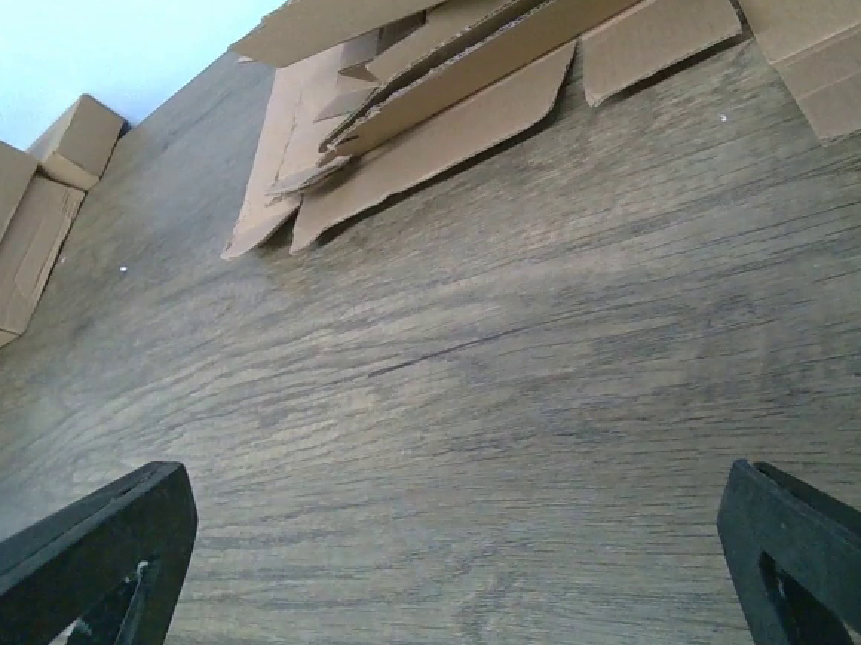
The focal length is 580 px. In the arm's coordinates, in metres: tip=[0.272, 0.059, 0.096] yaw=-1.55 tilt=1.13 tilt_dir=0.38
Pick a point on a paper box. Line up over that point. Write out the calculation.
Paper box: pixel (832, 3)
Spot straight below the gripper: (646, 560)
Error right in the picture ~ 0.092 m
Error up in the picture ~ 0.155 m
Picture right, in the arm's axes = (cos(yaw), sin(yaw)) = (cos(-1.55), sin(-1.55)) = (0.021, -1.000)
Picture up, in the arm's axes = (-sin(yaw), cos(yaw)) = (1.000, 0.021)
Move = error right * picture right + error up * picture up = 0.092 * (0.021, -1.000) + 0.155 * (1.000, 0.021) = (0.157, -0.089) m
New position = tip + move = (0.272, 0.059) + (0.157, -0.089) = (0.429, -0.030) m
Length of the move = sqrt(0.157**2 + (-0.089)**2) = 0.180 m
Lined up before moving (within 0.02 m)? 0.180 >= 0.02, so no
